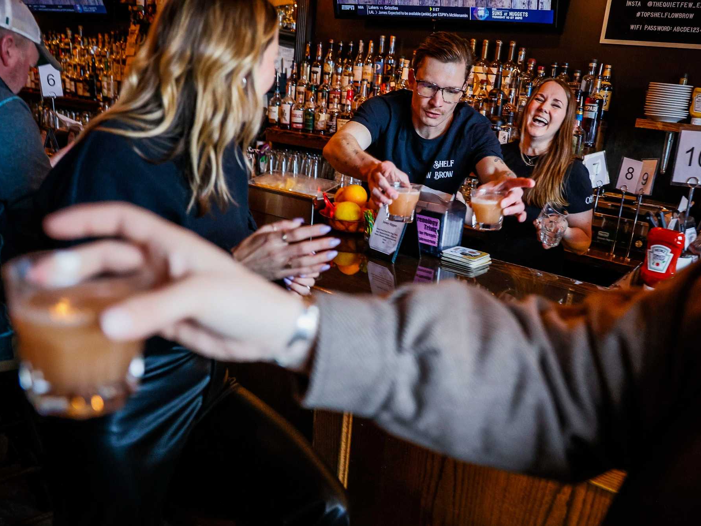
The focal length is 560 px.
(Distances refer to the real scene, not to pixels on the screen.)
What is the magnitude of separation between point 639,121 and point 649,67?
1.63 ft

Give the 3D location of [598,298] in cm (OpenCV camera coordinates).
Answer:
(38, 5, 86)

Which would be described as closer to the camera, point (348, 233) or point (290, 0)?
point (348, 233)

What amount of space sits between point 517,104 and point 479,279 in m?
2.02

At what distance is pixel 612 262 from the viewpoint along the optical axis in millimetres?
2946

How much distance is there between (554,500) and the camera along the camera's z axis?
56.4 inches

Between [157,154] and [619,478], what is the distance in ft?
4.40

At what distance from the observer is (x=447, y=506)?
5.41ft

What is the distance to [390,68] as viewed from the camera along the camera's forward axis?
4105 millimetres

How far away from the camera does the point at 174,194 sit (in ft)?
4.51

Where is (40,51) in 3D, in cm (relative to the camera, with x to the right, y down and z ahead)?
(-132, -90, 241)

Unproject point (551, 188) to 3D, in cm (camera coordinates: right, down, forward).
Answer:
(112, -42, 312)

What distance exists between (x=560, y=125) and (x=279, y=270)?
2264 mm

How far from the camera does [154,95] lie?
4.51 ft

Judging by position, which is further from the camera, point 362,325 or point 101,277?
point 362,325

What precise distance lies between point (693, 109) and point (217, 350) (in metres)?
3.27

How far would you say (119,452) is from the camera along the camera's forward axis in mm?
1347

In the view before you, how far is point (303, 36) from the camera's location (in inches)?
182

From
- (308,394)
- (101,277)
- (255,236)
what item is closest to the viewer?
(101,277)

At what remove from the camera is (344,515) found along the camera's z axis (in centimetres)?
146

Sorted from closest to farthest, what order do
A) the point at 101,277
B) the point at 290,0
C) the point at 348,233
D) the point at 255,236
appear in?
1. the point at 101,277
2. the point at 255,236
3. the point at 348,233
4. the point at 290,0

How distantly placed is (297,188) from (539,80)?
158 centimetres

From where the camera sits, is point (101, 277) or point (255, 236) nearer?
point (101, 277)
